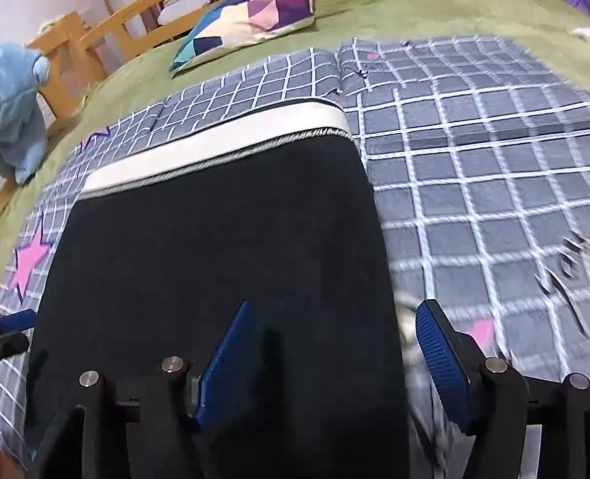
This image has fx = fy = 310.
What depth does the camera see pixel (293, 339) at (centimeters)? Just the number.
13.9
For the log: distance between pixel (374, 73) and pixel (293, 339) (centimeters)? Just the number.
36.0
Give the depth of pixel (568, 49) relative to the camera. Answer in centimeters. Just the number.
32.1
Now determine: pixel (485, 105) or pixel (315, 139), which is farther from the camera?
pixel (485, 105)
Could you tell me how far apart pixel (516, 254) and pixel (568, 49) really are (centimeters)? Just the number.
55.1
